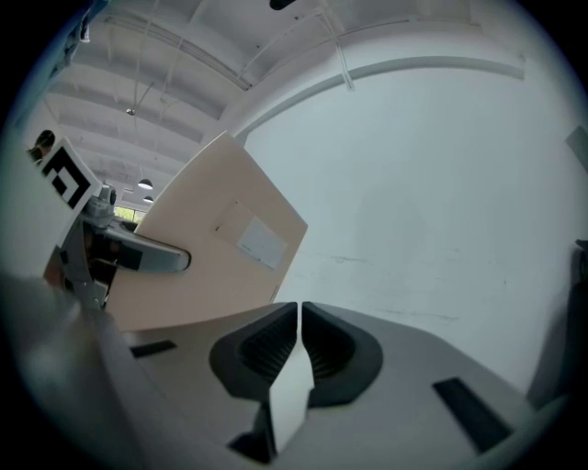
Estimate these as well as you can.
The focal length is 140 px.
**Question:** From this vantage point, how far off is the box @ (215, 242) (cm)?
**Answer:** about 16.5 centimetres

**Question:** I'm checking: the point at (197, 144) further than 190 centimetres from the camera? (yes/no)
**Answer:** yes

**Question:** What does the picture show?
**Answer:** A fisheye view past a gripper's dark fingertips shows a tan, box-like object with a pale label, next to a large white wall under a white beamed ceiling.

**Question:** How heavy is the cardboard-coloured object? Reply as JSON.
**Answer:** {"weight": null, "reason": "can't tell from the photo"}

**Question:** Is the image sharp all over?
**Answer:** No, parts of it are blurry, especially near the lower left, and the corners are dark.

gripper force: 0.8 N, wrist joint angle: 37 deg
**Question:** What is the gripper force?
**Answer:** 0.8 N

